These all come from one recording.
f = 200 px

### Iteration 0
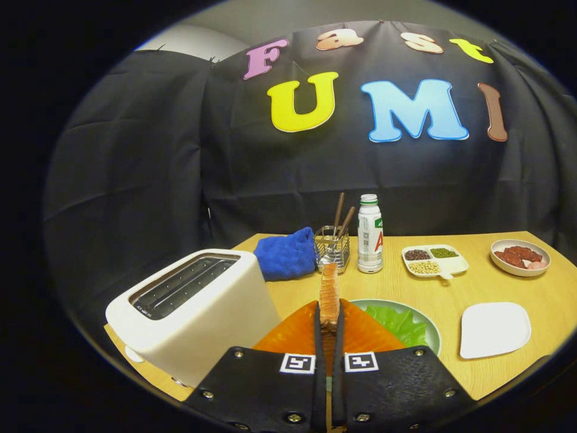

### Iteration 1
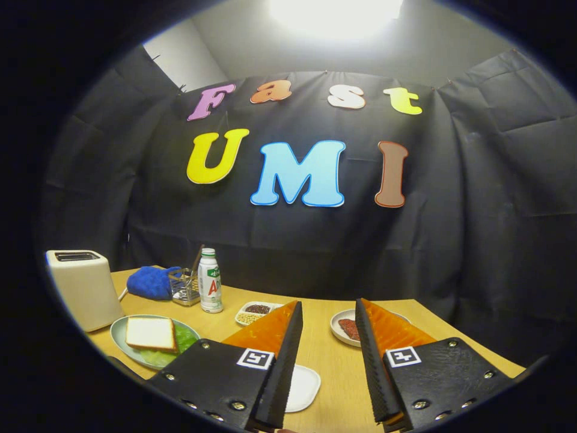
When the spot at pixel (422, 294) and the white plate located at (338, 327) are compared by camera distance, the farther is the spot at pixel (422, 294).
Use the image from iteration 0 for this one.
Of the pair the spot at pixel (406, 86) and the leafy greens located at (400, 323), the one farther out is the spot at pixel (406, 86).
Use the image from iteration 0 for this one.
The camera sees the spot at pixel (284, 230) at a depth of 80.2 cm.
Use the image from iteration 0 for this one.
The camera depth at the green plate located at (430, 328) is 17.0 cm.
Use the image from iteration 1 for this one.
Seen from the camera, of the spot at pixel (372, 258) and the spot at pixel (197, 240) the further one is the spot at pixel (197, 240).
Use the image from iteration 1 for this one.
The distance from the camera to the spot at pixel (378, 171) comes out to 65.9 cm.
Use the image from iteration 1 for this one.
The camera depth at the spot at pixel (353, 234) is 65.0 cm.
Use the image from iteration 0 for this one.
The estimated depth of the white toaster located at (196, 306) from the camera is 13.6 cm.
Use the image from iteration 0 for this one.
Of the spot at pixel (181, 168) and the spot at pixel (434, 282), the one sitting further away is the spot at pixel (181, 168).
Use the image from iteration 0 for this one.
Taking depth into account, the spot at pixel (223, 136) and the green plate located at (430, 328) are 103.3 cm apart.
